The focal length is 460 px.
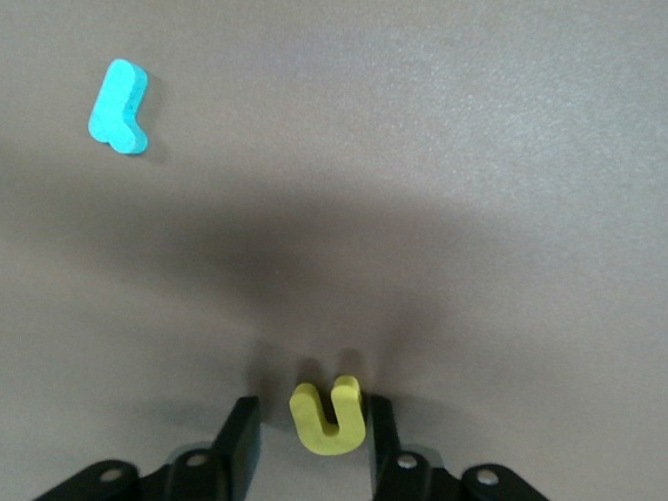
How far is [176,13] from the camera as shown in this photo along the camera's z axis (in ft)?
0.471

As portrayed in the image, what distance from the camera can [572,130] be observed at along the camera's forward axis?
134 mm

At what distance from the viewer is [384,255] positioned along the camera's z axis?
14.7 cm

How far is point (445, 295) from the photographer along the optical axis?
5.78 inches

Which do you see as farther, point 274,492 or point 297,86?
point 274,492

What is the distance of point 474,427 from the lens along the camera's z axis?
15.3 centimetres

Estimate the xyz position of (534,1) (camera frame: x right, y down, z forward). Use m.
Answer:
(0.058, -0.072, 0.130)

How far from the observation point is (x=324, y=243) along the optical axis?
149 mm

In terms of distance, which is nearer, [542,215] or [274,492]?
[542,215]

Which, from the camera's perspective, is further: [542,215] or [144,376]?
[144,376]

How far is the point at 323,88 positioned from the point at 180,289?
8.3cm

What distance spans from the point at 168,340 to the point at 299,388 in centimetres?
5.0

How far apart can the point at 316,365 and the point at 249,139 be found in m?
0.079

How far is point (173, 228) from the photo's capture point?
0.155 m

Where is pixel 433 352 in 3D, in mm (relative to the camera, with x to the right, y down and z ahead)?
(33, 34, 150)

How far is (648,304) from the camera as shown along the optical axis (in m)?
0.139

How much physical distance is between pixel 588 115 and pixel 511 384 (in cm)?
8.8
